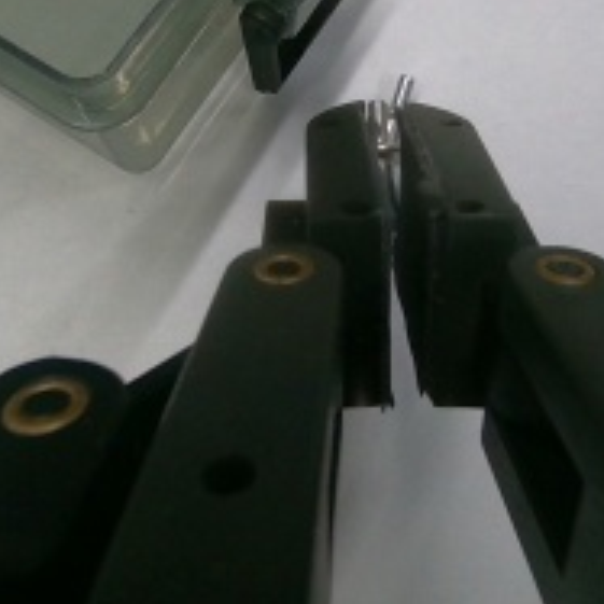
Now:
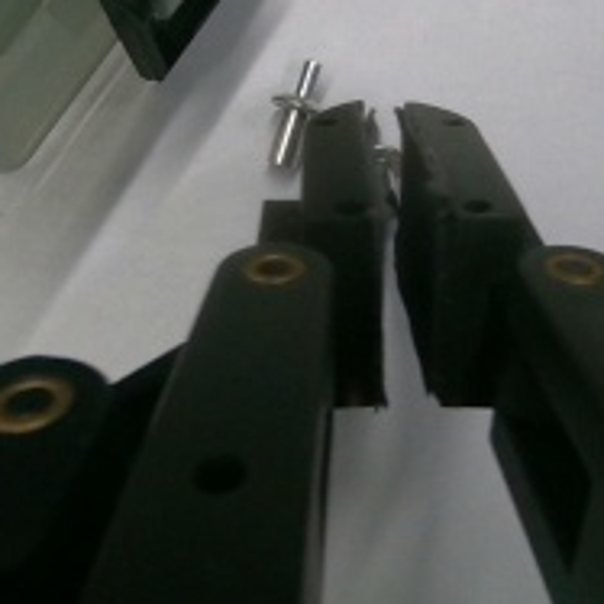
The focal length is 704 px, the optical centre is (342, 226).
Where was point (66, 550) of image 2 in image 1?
on the gripper
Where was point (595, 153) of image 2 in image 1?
out of view
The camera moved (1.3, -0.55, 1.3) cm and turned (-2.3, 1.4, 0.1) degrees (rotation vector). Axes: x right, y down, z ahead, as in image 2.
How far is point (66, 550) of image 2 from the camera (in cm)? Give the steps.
In image 1: it moves with the camera, so can't triangulate
Estimated depth ≈ 5.1 cm
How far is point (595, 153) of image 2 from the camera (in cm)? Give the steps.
In image 1: out of view, so can't triangulate
Estimated depth ≈ 12.0 cm
